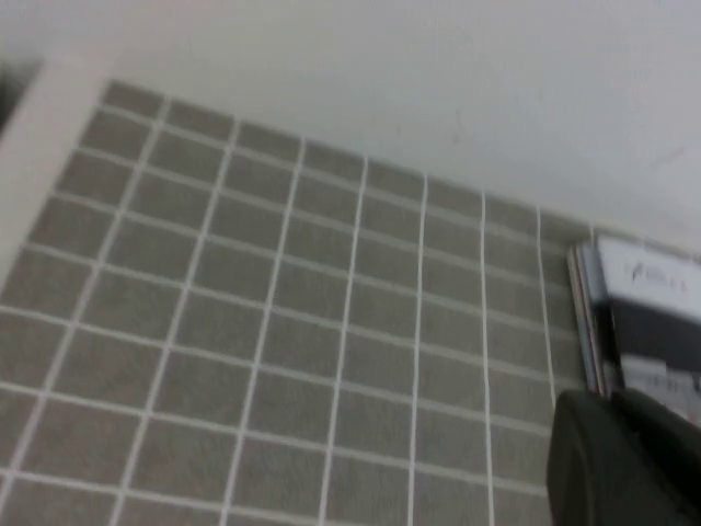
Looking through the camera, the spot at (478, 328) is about 48.5 cm away.
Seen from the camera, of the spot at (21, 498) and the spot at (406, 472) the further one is the spot at (406, 472).
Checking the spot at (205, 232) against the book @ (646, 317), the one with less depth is the spot at (205, 232).
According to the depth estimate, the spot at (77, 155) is 44.8 cm from the camera.
